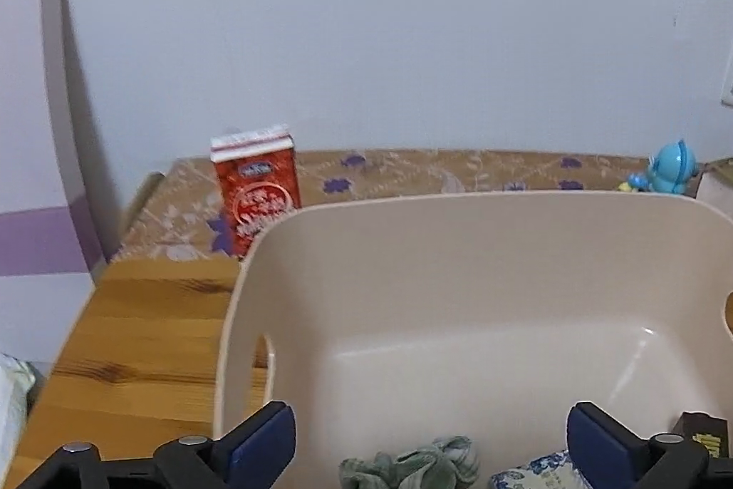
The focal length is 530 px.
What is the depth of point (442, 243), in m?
0.33
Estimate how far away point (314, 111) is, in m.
0.57
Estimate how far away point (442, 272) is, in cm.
34.4
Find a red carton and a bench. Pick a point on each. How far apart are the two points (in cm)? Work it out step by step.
Red carton: at (256, 195), depth ~ 35.1 cm
Bench: at (149, 316), depth ~ 39.5 cm
Offset across the image ~ 14.3 cm
Depth offset = 39.5 - 35.1 = 4.4 cm
Straight-line distance = sqrt(offset across the image**2 + depth offset**2) = sqrt(14.3**2 + 4.4**2) = 15.0 cm
